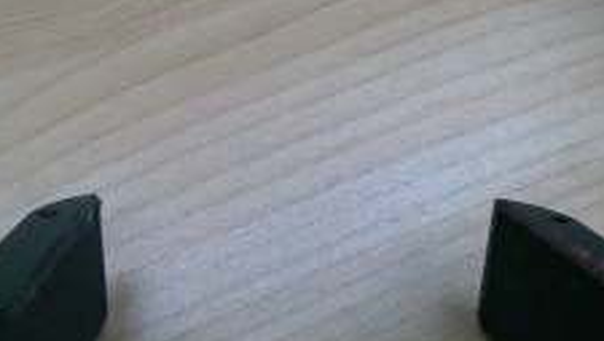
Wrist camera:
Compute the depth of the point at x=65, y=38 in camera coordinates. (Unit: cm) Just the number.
13.9

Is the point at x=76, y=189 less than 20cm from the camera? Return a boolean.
true

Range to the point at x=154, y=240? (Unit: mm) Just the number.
114

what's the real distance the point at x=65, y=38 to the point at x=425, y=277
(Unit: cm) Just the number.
10.0

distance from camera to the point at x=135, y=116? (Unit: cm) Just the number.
12.9

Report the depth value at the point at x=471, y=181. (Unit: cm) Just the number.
12.8

